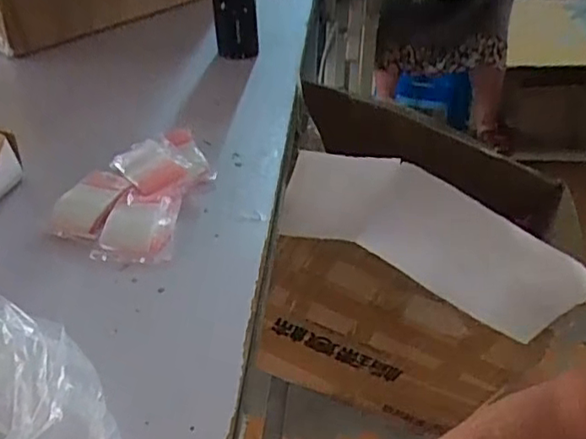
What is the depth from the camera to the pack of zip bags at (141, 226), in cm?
62.7
